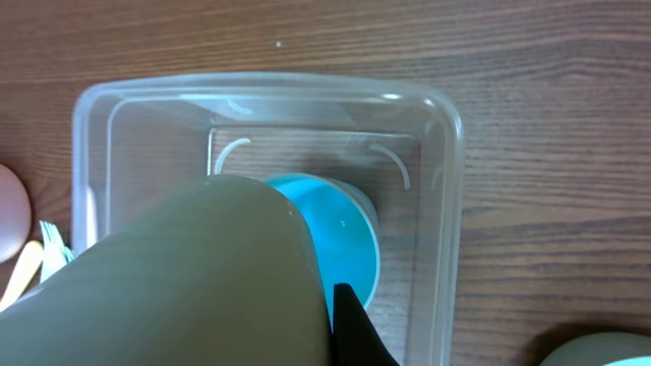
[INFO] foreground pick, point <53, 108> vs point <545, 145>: Point <545, 145>.
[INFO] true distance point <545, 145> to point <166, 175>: 241 millimetres.
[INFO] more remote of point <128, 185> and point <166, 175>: Point <166, 175>.
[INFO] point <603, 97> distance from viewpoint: 189 millimetres.
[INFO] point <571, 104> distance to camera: 193 millimetres.
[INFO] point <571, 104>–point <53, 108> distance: 405 millimetres.
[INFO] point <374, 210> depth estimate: 213 millimetres.
